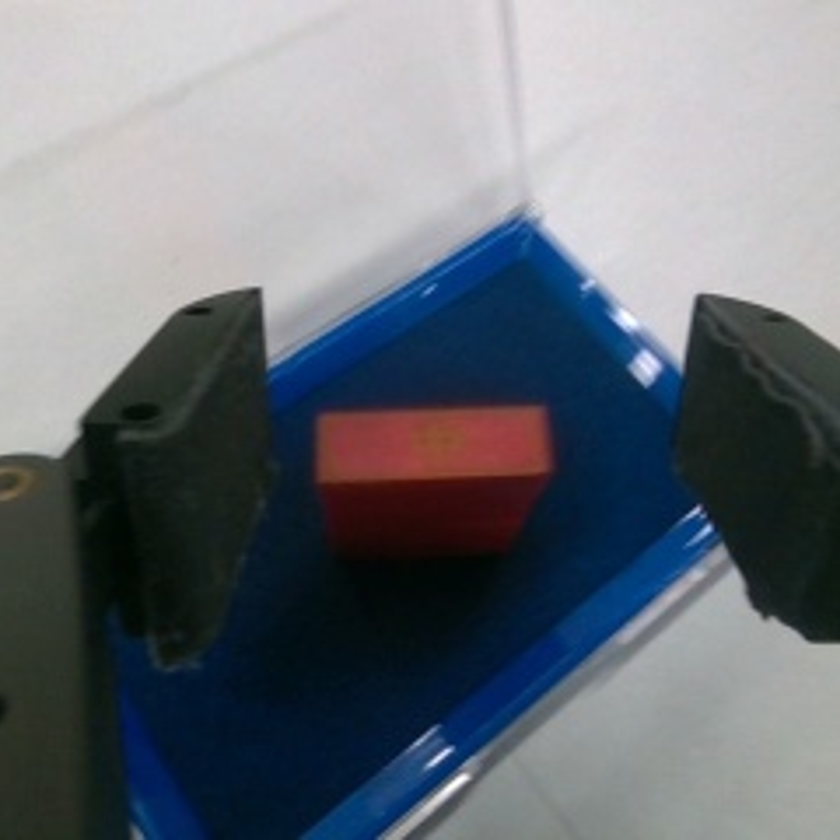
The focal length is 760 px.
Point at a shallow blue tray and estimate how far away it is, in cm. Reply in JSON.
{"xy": [376, 670], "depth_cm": 13.4}
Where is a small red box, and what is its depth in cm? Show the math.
Position in the image: (432, 474)
Edge pixels: (320, 487), (544, 479)
Size in the image = √((544 - 320)² + (487 - 479)²) = 224 px
Physical size ≈ 3.2 cm
Distance from the camera = focal length × physical size / size in the image = 760 × 3.2 / 224 = 10.9 cm
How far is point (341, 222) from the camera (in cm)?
19.4
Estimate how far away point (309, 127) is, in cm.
20.7
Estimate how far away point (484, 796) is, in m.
0.14
